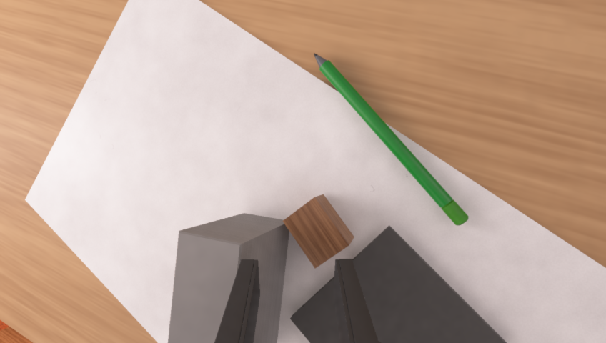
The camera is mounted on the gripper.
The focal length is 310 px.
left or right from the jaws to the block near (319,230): right
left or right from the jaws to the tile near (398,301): right
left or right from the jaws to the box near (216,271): left
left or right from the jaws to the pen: right
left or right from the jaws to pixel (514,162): right
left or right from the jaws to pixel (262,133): left
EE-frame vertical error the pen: 40 millimeters up
